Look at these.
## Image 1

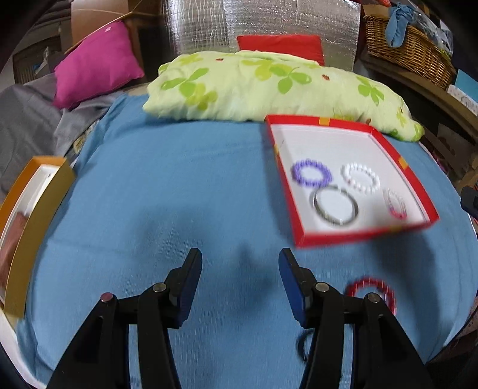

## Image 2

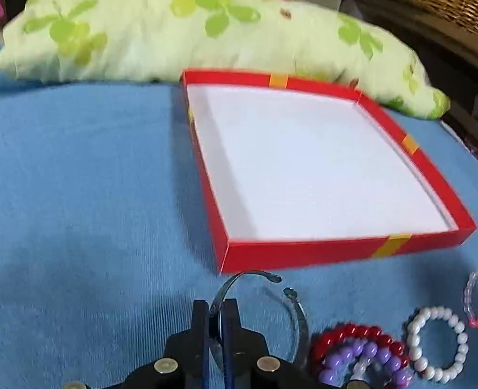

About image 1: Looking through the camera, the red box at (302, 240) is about 16.4 cm away.
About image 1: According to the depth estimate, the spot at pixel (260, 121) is 35.5 cm from the camera.
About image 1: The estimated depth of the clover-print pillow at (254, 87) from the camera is 31.8 cm.
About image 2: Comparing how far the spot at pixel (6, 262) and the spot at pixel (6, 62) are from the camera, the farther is the spot at pixel (6, 62).
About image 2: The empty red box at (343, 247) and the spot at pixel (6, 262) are 22.5 cm apart.
